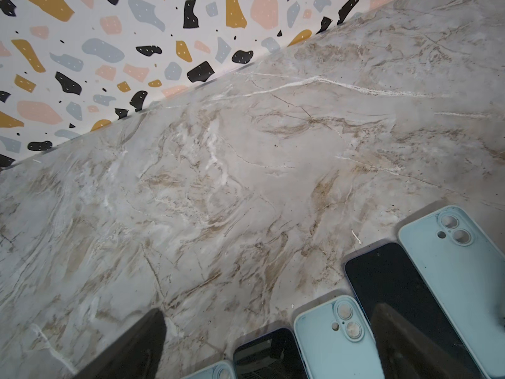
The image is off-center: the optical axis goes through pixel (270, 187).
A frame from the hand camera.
hey, could you tell me where the dark phone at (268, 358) is compared to the gripper's fingertips? i'd like x, y, z in metres, with the camera's axes being x right, y down, z forward. Answer: (0.002, 0.106, 0.131)
